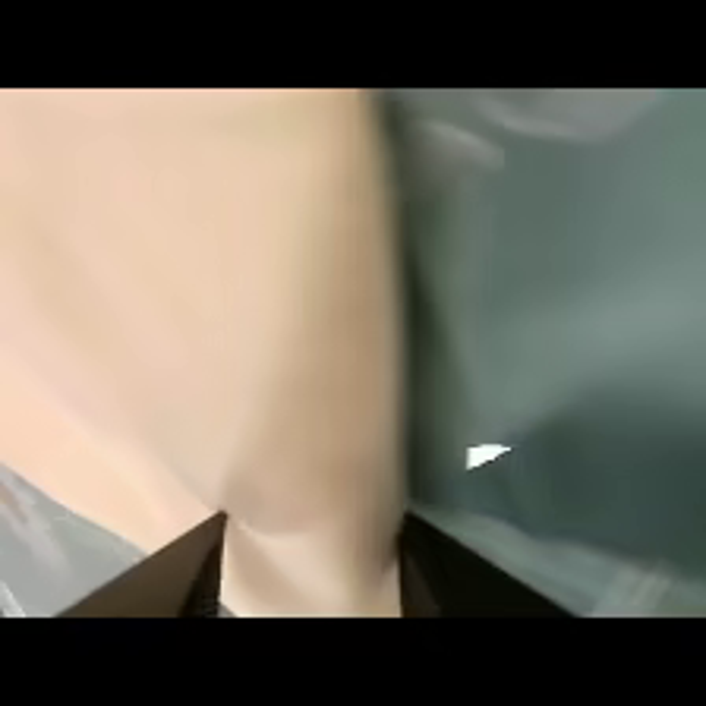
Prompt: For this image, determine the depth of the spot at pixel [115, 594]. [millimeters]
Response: 138

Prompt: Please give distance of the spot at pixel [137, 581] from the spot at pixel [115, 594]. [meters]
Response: 0.007

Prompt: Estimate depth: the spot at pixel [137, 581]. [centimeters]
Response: 14.4

